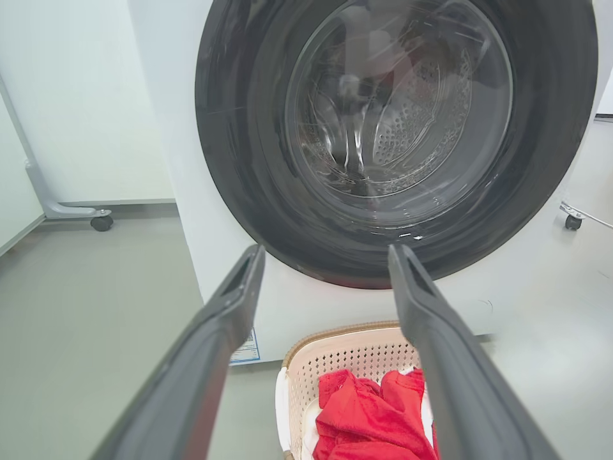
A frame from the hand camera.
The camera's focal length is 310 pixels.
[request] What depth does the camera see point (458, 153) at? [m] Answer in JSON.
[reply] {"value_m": 0.459}
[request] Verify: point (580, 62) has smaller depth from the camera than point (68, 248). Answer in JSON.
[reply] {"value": true}
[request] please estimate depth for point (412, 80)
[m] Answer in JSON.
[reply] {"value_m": 0.413}
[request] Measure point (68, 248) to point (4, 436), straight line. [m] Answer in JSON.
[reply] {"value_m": 0.667}
